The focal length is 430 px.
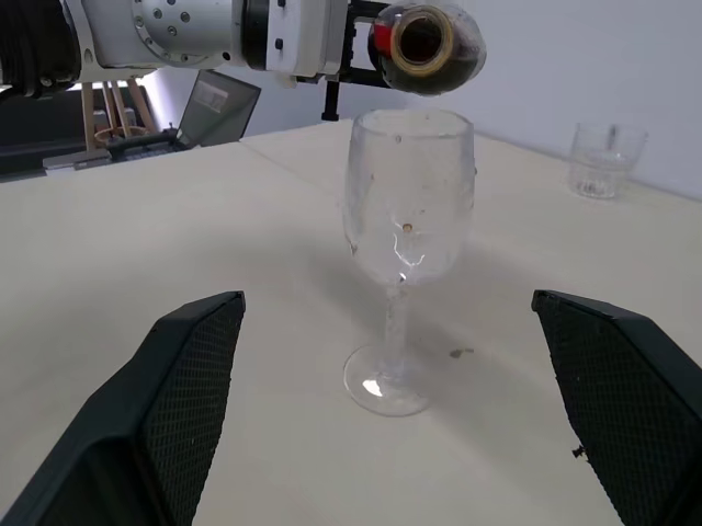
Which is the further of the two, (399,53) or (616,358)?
(399,53)

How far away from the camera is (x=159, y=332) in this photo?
0.244 ft

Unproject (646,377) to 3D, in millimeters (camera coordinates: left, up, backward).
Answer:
(-47, -18, -66)

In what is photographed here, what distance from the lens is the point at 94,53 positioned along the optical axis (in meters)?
0.269

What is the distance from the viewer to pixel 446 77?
234 millimetres

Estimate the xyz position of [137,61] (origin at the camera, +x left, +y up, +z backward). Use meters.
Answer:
(0.131, 0.129, -0.274)

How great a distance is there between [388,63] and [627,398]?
8.41 inches

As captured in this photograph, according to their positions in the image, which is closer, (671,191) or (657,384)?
(657,384)

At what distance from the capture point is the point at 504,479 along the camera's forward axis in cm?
23.9

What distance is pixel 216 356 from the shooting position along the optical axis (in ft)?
0.273

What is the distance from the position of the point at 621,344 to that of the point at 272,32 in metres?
0.222

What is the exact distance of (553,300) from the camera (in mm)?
95

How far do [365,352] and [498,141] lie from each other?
21.34 inches

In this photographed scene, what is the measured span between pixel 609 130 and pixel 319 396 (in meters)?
0.528

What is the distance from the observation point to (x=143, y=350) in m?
0.070

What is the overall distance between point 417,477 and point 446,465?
2.0cm

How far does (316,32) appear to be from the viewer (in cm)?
21.2

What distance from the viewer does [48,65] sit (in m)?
0.263

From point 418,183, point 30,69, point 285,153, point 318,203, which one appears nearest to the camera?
point 418,183

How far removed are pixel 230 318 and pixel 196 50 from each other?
236mm

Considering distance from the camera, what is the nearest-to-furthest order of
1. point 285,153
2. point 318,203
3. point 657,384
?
1. point 657,384
2. point 318,203
3. point 285,153

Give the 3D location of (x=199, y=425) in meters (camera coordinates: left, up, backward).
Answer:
(0.025, -0.028, -0.073)

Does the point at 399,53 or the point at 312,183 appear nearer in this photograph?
the point at 399,53
